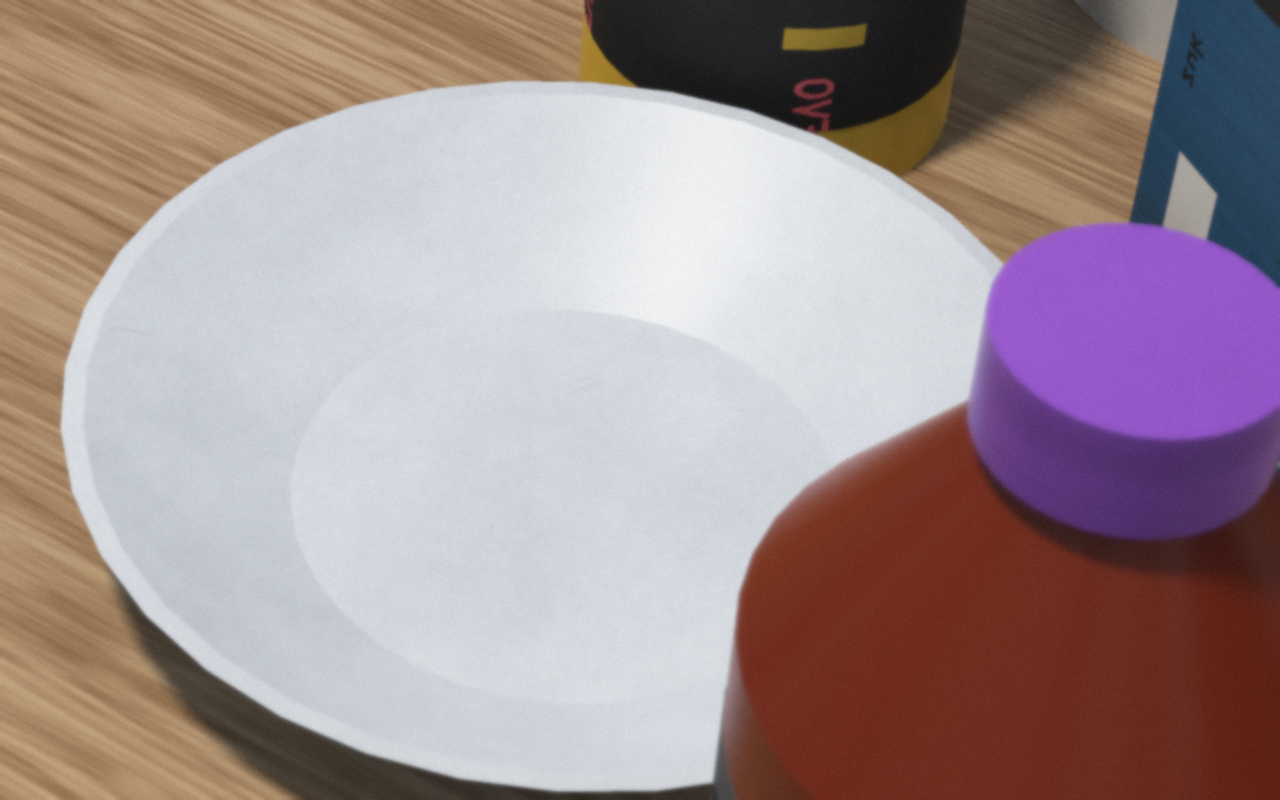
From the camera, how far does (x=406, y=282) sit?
540 millimetres

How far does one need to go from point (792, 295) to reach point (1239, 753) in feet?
0.686

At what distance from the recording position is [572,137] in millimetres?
551

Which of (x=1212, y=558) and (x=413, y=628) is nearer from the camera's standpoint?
(x=1212, y=558)

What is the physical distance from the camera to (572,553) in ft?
1.664

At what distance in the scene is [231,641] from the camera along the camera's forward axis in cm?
46.9

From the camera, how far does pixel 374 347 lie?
0.534 metres

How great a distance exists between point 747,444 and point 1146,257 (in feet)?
0.619

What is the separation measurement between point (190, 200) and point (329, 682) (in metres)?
0.091

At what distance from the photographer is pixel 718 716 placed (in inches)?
18.84

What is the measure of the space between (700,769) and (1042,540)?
0.414 feet

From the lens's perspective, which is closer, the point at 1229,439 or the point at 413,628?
the point at 1229,439

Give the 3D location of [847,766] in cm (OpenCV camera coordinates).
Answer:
(2.0, 3.6, 34.6)

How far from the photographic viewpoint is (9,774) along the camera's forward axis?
0.476 metres

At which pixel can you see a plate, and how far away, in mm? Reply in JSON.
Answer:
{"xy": [502, 411], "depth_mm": 527}

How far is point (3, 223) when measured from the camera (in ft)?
1.823

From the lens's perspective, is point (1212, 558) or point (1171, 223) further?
point (1171, 223)

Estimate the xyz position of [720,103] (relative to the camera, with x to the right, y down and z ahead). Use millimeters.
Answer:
(13, -47, 560)
